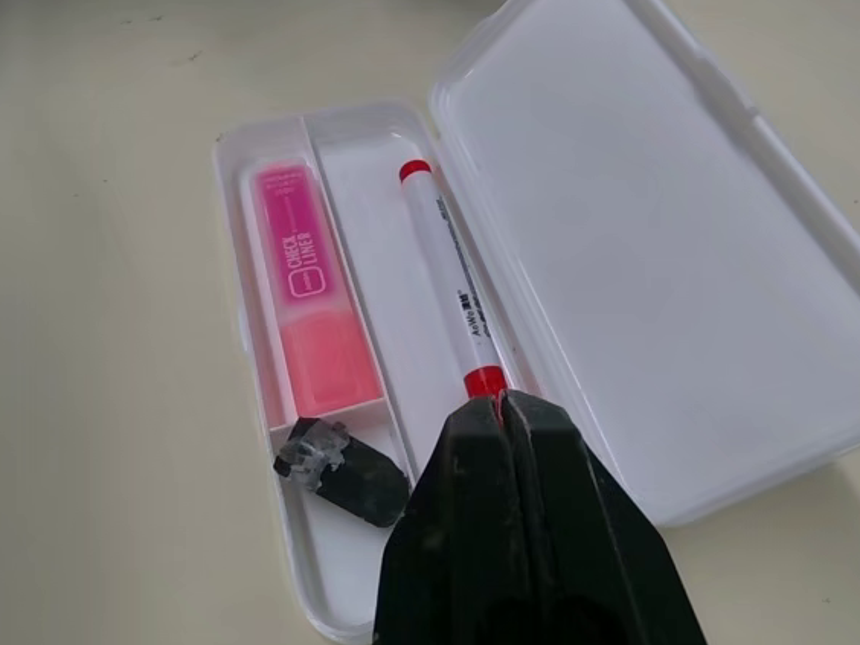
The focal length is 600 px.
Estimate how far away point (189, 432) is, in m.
0.191
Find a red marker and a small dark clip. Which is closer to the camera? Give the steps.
Red marker: pixel (450, 302), depth ~ 20.6 cm
Small dark clip: pixel (340, 470), depth ~ 16.9 cm
Comparison: 16.9 < 20.6
Closer: small dark clip
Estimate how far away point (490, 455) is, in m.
0.073
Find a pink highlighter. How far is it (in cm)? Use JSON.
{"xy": [310, 308], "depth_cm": 19.8}
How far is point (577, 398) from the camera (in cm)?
18.5
